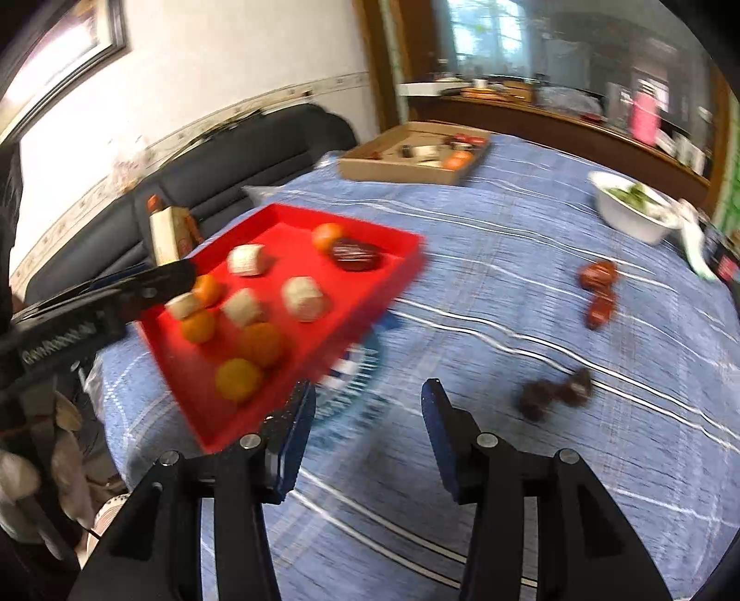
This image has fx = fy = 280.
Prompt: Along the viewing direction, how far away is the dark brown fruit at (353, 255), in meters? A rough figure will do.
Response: About 0.25 meters

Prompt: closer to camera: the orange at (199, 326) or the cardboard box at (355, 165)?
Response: The orange

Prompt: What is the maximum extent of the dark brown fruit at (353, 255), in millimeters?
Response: About 48 millimeters

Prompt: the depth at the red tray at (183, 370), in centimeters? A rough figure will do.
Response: About 21 centimeters

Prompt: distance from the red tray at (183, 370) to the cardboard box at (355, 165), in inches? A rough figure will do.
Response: About 15 inches

